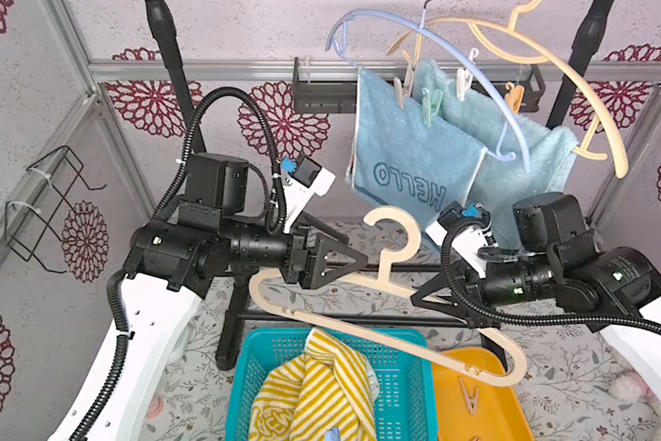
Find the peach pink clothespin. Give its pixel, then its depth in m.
(471, 402), 0.903 m
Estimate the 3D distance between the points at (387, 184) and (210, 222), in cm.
42.9
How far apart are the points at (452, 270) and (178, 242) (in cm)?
32.1
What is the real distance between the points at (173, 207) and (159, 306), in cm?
12.7
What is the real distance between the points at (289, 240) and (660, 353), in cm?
39.3
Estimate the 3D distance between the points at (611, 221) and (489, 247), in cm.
85.0
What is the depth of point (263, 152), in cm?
112.2
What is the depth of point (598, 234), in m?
1.27
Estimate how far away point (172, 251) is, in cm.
45.5
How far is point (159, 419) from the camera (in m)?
0.91
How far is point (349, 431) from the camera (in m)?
0.82
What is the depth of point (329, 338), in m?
0.84
